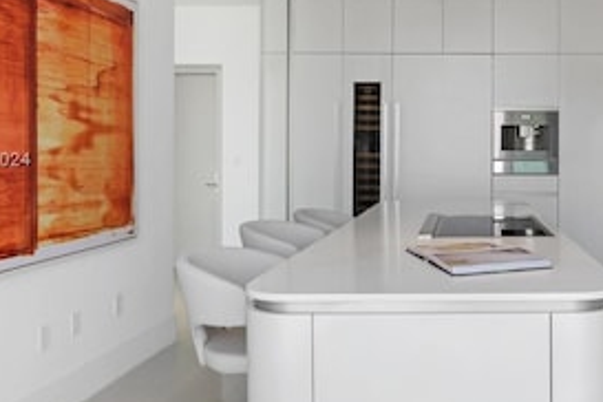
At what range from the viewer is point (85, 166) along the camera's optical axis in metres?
3.72

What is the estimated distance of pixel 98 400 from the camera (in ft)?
12.3

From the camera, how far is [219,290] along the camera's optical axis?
7.81 ft

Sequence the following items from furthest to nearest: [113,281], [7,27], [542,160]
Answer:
1. [542,160]
2. [113,281]
3. [7,27]

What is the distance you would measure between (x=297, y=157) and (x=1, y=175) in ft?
11.0

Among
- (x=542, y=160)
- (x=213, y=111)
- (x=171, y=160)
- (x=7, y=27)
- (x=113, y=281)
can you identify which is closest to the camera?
(x=7, y=27)

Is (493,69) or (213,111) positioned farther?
(213,111)

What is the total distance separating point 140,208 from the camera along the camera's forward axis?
436 cm

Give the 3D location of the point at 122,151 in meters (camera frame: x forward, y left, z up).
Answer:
(4.08, 0.87, 0.26)

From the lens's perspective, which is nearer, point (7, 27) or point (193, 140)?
point (7, 27)

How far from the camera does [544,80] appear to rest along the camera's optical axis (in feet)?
19.2

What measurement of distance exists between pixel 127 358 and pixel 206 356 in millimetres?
1870

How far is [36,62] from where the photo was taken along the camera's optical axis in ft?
10.9

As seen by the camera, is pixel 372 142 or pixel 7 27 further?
pixel 372 142

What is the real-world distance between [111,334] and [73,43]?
4.67 ft

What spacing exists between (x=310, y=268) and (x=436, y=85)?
423 centimetres

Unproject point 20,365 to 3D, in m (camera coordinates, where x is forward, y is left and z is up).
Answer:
(3.31, 1.06, -0.64)

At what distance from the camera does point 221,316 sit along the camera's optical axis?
7.86ft

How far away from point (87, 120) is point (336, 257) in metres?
1.87

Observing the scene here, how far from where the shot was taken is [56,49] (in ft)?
11.3

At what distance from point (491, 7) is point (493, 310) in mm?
4715

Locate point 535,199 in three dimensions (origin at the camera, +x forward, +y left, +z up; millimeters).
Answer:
(5943, -1896, 4)

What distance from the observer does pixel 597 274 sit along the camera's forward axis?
1.84 meters
